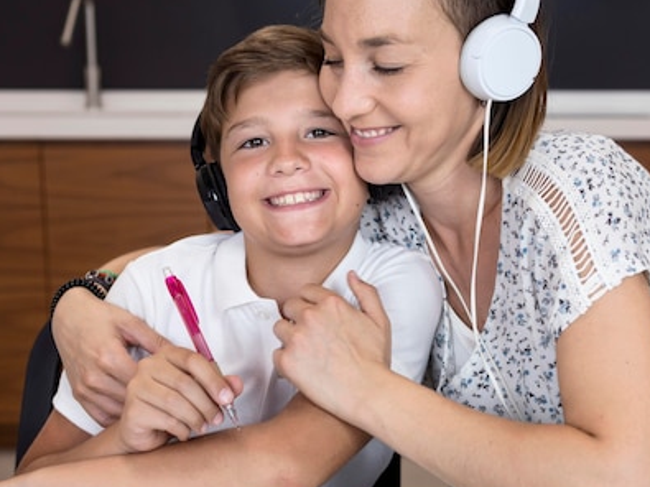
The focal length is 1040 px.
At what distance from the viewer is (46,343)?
130cm

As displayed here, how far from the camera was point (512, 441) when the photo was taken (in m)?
0.89

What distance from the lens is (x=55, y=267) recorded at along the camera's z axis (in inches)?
113

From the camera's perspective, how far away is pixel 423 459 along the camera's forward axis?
0.92 metres

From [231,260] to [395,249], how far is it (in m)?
0.21

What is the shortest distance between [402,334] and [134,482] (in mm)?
379

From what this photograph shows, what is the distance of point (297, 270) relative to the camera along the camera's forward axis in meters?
1.30

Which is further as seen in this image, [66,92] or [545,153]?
[66,92]

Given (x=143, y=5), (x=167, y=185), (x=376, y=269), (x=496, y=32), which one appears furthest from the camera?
(x=143, y=5)

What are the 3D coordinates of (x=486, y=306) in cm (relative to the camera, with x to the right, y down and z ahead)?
(19, 8, 125)

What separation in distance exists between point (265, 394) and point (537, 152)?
1.42 ft

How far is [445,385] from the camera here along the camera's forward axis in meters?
1.27

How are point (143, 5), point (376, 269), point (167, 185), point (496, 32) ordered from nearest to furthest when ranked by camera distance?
1. point (496, 32)
2. point (376, 269)
3. point (167, 185)
4. point (143, 5)

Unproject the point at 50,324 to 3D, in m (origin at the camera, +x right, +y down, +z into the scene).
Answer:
(-0.33, 0.10, 1.30)

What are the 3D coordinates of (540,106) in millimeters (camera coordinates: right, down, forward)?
(250, -160, 1197)

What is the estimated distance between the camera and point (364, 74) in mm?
1107

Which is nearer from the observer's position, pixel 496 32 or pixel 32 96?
pixel 496 32

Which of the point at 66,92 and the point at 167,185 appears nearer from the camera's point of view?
the point at 167,185

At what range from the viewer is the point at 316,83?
1.25 meters

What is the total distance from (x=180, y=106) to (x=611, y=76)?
1.39 meters

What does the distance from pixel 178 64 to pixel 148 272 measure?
2148mm

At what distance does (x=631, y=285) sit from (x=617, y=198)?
0.11 m

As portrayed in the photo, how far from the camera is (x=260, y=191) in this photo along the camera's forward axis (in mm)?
1223
